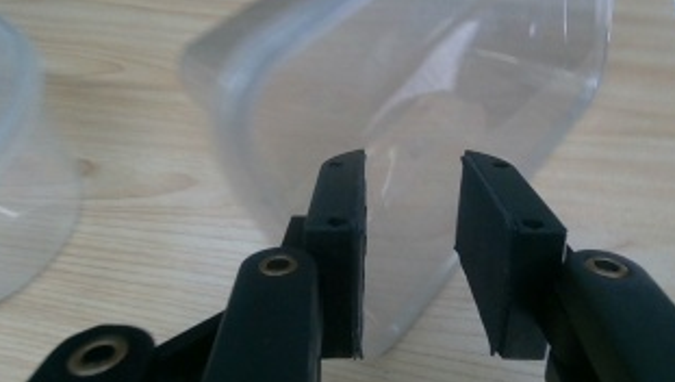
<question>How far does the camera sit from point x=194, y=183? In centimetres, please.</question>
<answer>21.2 cm</answer>
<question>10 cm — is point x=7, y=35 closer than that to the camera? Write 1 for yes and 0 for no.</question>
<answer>0</answer>
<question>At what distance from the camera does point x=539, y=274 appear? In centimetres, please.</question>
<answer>7.2 cm</answer>
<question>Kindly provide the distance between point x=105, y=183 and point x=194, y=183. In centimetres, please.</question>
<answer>4.1 cm</answer>
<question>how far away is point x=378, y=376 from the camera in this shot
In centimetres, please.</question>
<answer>16.2 cm</answer>
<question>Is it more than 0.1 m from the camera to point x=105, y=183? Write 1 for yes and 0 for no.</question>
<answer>1</answer>
